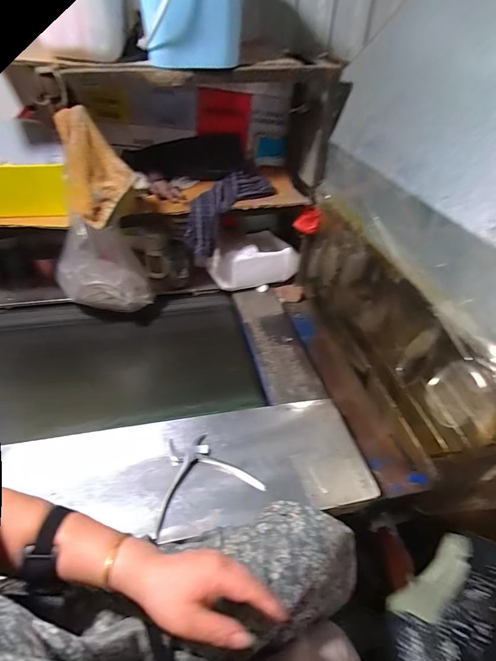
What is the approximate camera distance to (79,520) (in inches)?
16.32

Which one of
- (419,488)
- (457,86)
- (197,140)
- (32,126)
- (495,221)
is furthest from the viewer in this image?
(197,140)

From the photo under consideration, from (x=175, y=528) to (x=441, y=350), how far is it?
556 millimetres

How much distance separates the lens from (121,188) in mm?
728

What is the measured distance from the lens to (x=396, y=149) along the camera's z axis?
2.238 feet

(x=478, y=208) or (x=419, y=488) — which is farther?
(x=419, y=488)

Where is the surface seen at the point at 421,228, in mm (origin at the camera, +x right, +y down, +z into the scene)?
(305, -180, 630)

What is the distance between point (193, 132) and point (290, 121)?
29.0 cm

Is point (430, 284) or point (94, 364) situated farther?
point (94, 364)

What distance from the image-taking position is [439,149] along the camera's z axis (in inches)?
23.40

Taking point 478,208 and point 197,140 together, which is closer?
point 478,208

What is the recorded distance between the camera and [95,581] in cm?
37.1

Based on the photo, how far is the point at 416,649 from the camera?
293 mm

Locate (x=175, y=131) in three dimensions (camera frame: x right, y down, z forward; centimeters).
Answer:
(-19.8, -54.7, 98.5)

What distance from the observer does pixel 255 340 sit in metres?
0.942

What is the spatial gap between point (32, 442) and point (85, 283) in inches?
14.64

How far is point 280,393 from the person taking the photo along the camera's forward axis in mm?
800

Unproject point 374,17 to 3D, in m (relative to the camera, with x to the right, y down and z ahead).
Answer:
(0.364, -0.904, 1.035)

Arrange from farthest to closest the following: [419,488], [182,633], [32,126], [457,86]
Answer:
1. [32,126]
2. [419,488]
3. [457,86]
4. [182,633]

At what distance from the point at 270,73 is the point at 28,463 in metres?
0.905

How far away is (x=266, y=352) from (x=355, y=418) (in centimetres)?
27.2

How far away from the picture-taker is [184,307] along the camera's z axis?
107.0 cm

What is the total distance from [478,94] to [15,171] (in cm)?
86.8
